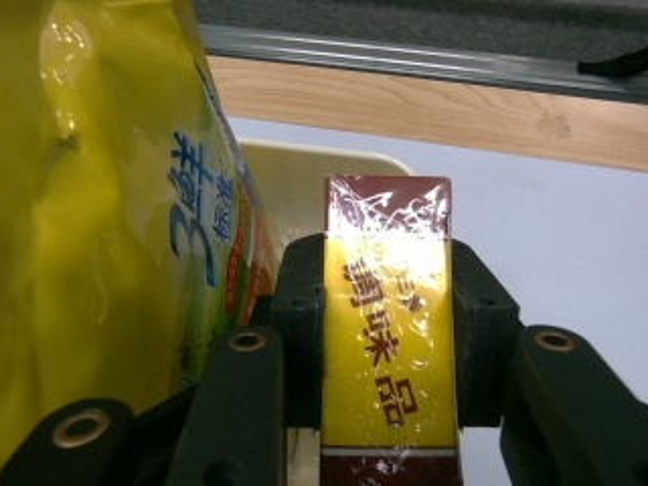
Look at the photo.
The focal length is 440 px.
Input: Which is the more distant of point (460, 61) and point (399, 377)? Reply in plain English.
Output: Point (460, 61) is farther.
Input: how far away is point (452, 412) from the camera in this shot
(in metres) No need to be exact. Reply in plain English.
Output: 0.08 m, roughly.
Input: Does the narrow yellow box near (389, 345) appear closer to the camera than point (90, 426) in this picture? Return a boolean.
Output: False
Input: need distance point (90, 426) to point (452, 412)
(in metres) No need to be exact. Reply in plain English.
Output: Straight line: 0.06 m.
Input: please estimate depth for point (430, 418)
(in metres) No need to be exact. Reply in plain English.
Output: 0.08 m or so.
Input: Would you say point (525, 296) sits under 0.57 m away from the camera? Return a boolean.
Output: True
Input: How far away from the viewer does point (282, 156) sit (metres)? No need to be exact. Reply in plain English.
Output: 0.20 m or so.
